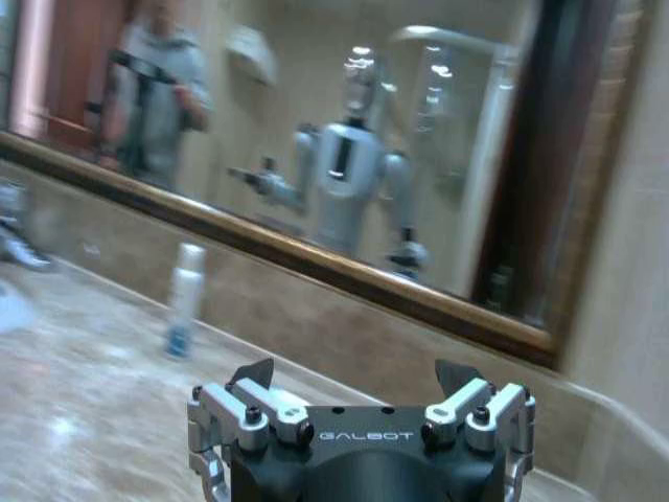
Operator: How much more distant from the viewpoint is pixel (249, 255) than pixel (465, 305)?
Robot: approx. 104 mm
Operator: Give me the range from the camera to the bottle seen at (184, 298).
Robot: approx. 531 mm
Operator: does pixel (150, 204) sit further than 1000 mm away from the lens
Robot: no
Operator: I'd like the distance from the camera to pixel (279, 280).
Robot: approx. 656 mm
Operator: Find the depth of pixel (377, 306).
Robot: approx. 618 mm
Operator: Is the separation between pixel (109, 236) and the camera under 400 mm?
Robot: no
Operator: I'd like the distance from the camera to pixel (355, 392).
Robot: approx. 627 mm
